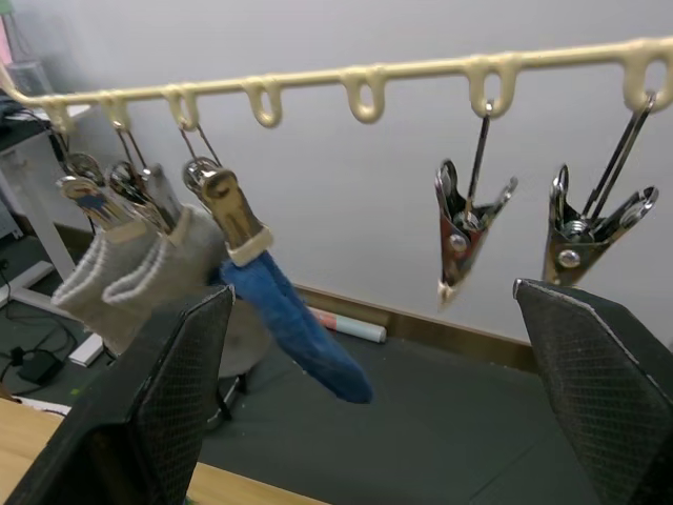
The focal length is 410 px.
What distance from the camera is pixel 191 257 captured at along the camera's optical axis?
0.809ft

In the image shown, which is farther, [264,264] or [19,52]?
[19,52]

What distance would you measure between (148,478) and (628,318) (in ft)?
0.284

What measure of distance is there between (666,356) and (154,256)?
24.3 cm

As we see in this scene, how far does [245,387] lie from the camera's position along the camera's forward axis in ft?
3.603

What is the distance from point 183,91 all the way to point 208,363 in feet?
0.519

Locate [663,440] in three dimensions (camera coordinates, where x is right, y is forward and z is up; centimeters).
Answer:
(4.8, 6.0, -2.7)

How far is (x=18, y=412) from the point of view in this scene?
12.35 inches

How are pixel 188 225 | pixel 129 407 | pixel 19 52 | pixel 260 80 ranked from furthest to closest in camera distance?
pixel 19 52 > pixel 188 225 > pixel 260 80 > pixel 129 407

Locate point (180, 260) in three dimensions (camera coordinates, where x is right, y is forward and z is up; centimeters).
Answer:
(-9.1, 24.4, -0.2)

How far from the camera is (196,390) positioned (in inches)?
3.06

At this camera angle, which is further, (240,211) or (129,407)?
(240,211)

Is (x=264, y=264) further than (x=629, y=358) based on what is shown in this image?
Yes

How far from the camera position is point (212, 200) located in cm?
19.9

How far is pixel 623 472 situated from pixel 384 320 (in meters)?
1.152

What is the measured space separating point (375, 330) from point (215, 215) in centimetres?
105.7

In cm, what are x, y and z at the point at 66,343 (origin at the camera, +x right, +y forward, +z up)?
(-76.8, 117.8, -24.6)

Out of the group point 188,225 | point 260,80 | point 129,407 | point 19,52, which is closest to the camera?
point 129,407

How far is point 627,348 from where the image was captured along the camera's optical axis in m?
0.068

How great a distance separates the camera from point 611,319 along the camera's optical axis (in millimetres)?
74

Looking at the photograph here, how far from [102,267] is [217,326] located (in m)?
0.201

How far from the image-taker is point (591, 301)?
79mm

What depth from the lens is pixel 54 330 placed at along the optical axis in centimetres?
120.4
